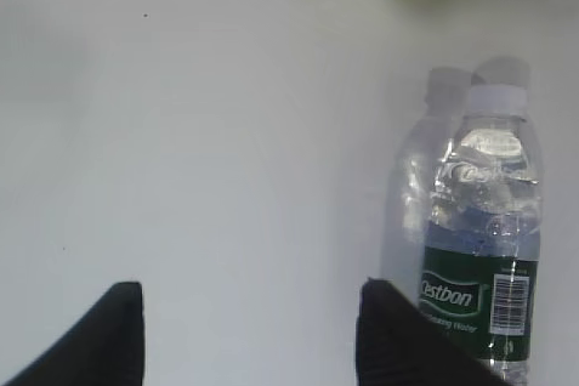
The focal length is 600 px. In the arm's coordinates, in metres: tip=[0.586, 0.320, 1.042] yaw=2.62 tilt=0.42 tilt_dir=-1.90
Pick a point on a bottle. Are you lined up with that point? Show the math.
Bottle: pixel (482, 250)
Spot straight below the gripper: (278, 235)
Error right in the image ≈ 0.109 m
Error up in the image ≈ -0.002 m
Image right, in the arm's axes = (cos(yaw), sin(yaw)) = (cos(2.62), sin(2.62)) = (-0.867, 0.498)
Image up, in the arm's axes = (-sin(yaw), cos(yaw)) = (-0.498, -0.867)
Move = error right * image right + error up * image up = 0.109 * (-0.867, 0.498) + (-0.002) * (-0.498, -0.867) = (-0.094, 0.056) m
New position = tip + move = (0.586, 0.320) + (-0.094, 0.056) = (0.492, 0.376) m
Distance to move = sqrt((-0.094)^2 + 0.056^2) = 0.109 m
Lined up (within 0.02 m)? 0.109 >= 0.02, so no
